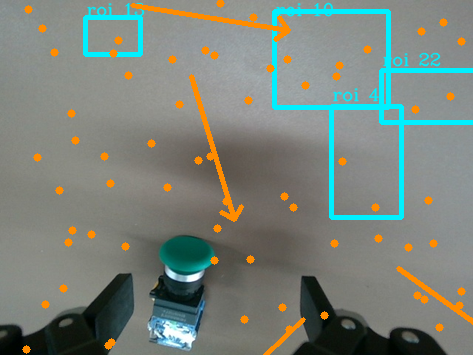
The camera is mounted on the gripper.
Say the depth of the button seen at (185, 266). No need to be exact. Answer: 191 mm
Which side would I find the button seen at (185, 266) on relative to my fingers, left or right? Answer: Left
